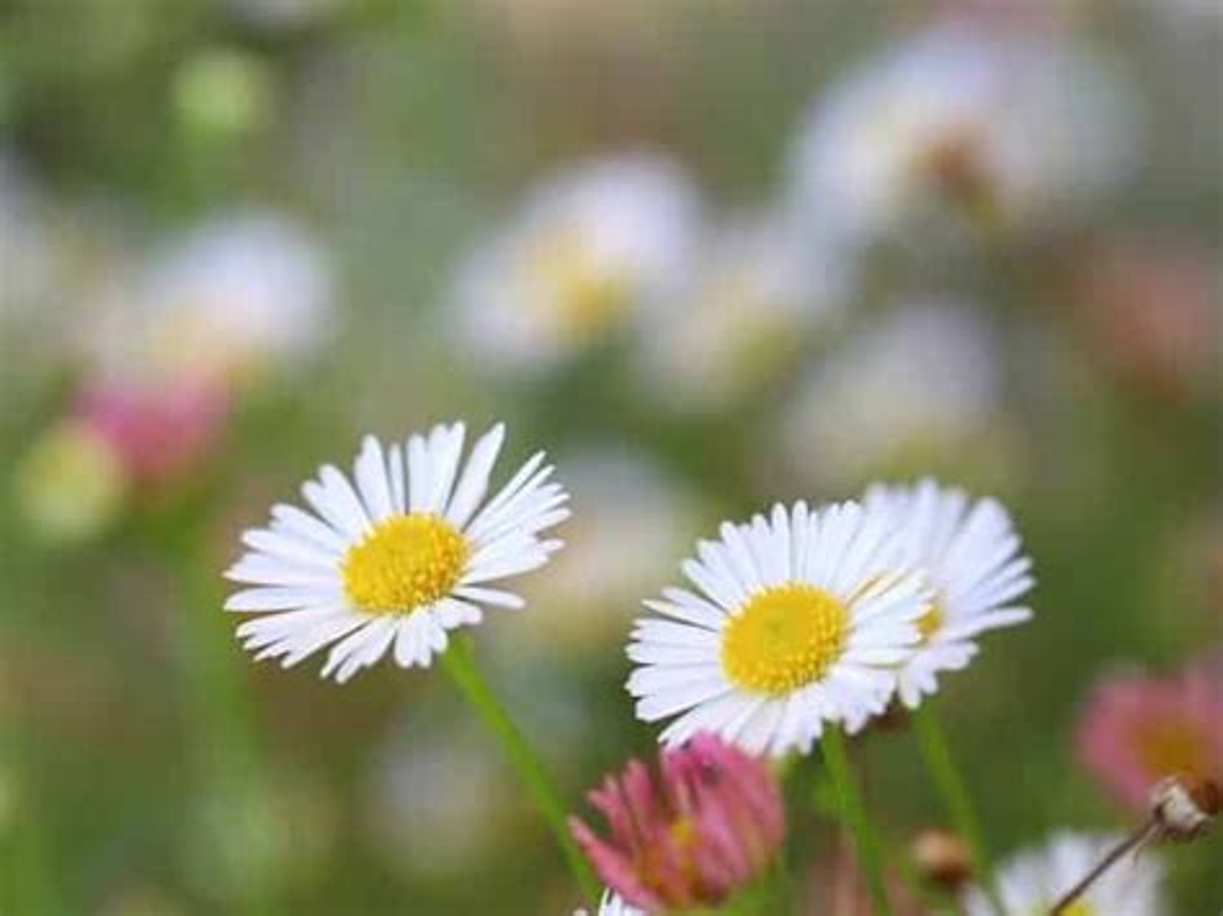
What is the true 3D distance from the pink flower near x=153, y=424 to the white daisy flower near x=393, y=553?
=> 134 mm.
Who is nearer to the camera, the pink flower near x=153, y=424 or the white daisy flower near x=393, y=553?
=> The white daisy flower.
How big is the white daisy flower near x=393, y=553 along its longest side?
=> 19 mm.
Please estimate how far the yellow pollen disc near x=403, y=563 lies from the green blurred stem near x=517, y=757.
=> 14 mm.
